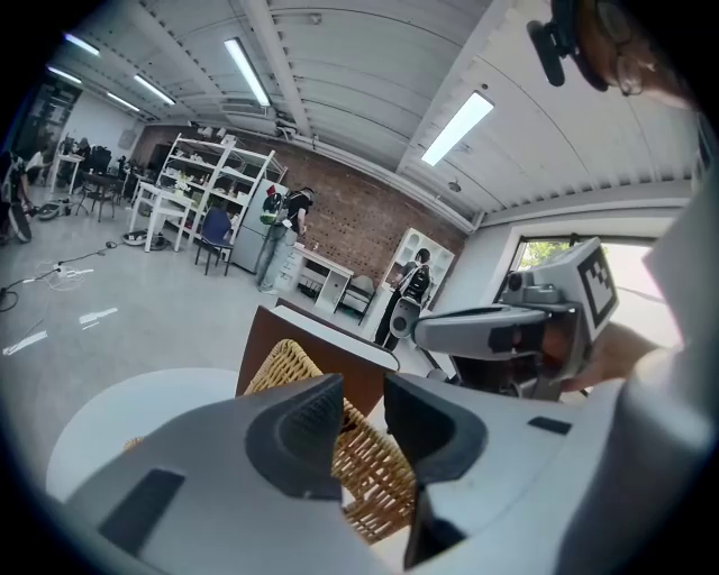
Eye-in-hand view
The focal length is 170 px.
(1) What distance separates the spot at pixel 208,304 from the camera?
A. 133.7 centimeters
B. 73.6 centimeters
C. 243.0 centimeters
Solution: A
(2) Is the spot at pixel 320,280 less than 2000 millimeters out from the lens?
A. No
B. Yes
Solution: A
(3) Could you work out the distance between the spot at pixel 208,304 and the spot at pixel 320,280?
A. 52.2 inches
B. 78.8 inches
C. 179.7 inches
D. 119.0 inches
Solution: B
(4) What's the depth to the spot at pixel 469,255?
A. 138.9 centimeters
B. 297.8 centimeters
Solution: B
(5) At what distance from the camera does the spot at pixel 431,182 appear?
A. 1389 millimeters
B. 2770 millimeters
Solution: B
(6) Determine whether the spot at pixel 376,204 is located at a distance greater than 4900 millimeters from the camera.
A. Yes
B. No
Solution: B
